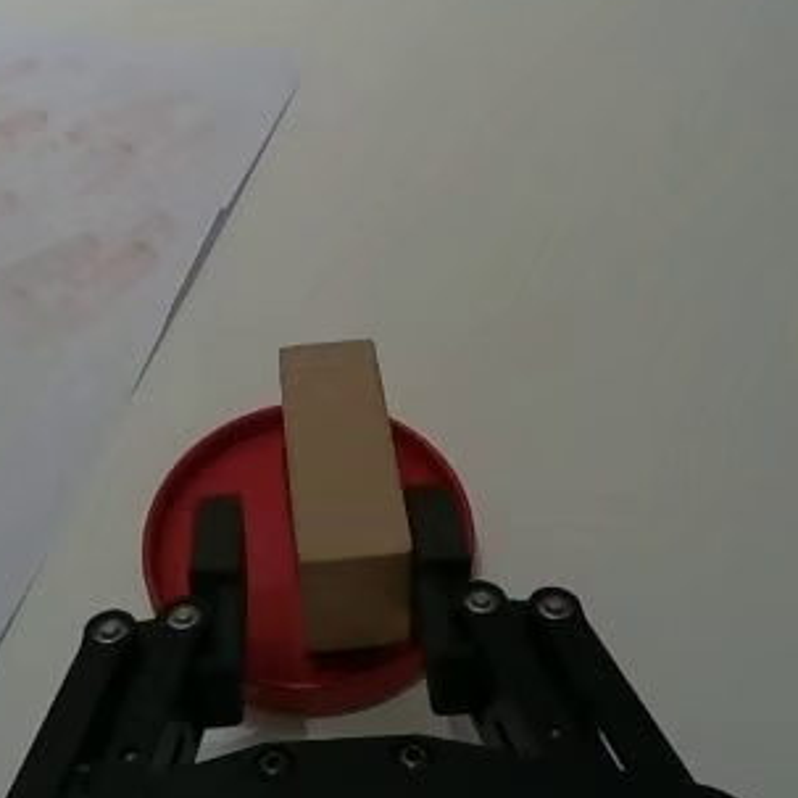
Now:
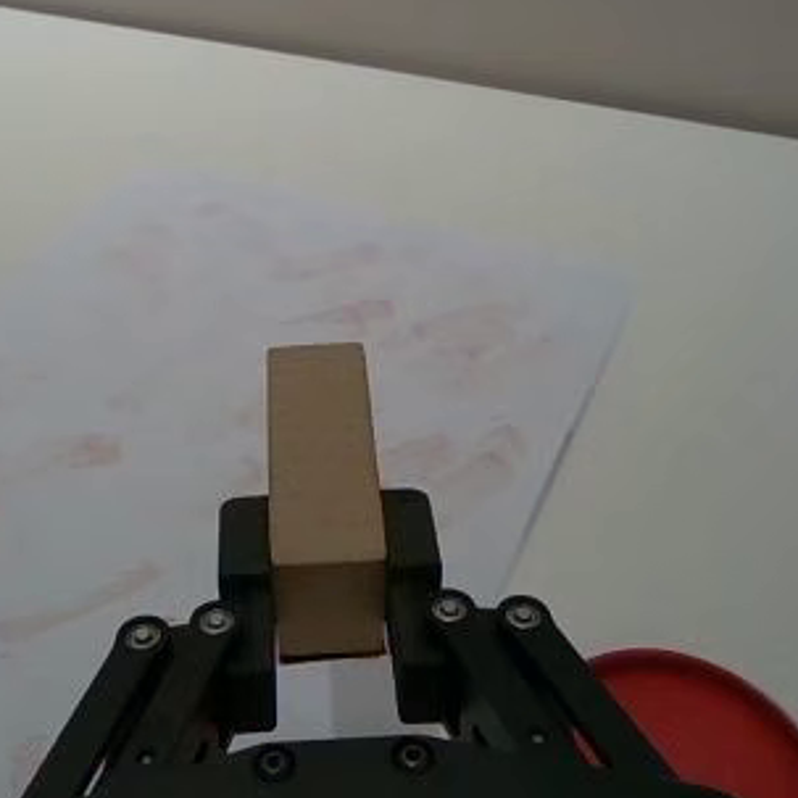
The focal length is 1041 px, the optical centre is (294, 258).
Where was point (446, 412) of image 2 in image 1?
[96, 210]
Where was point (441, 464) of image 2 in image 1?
[87, 263]
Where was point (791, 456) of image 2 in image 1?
[447, 200]
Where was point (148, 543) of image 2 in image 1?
out of view
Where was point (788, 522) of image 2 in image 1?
[440, 261]
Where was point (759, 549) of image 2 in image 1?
[409, 291]
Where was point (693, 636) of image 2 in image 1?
hidden
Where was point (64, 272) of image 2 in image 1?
out of view
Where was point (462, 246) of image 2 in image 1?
[126, 48]
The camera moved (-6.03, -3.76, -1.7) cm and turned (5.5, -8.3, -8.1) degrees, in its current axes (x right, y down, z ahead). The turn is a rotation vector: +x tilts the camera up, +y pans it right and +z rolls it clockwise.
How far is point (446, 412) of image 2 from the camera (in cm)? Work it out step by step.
Match in image 1: (96, 210)
Lens distortion: small
Without the rotation = (96, 210) rotated by (-5.5, 8.3, 8.1) degrees = (250, 293)
Disparity in x = 250 - 446 = -196 px
Pixels from centre = 250 - 294 = -44 px
Depth = (focal length * move right - pixels from centre * move ahead) / disparity = (1041 * (-6.03) - (-44) * (-1.7)) / (-196) = (-6277.23 - 74.8) / (-196) = -6352.03 / (-196) = 32.4 cm
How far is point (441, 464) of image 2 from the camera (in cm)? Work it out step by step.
Match in image 1: (87, 263)
Lens distortion: small
Without the rotation = (87, 263) rotated by (-5.5, 8.3, 8.1) degrees = (234, 344)
Disparity in x = 234 - 441 = -207 px
Pixels from centre = 234 - 294 = -60 px
Depth = (focal length * move right - pixels from centre * move ahead) / disparity = (1041 * (-6.03) - (-60) * (-1.7)) / (-207) = (-6277.23 - 102) / (-207) = -6379.23 / (-207) = 30.8 cm
